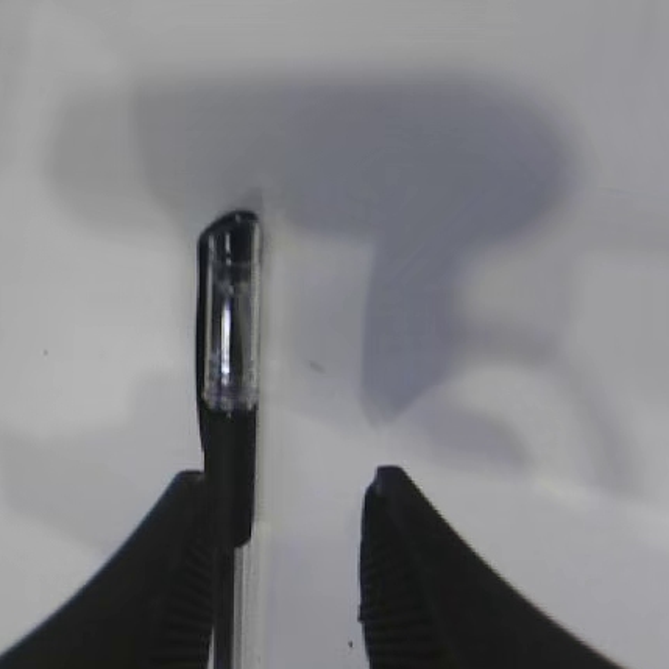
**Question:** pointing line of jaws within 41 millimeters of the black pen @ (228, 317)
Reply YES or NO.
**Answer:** YES

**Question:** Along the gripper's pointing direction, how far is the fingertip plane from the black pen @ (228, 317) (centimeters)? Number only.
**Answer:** 3.0

